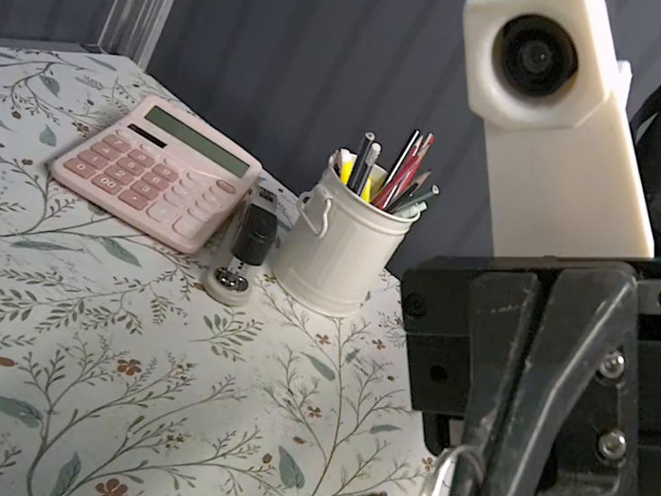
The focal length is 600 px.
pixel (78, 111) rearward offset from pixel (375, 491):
22.2 cm
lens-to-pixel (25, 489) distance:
34.5 cm
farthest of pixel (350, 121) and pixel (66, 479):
pixel (350, 121)
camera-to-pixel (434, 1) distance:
67.3 cm
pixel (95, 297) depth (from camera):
47.2 cm
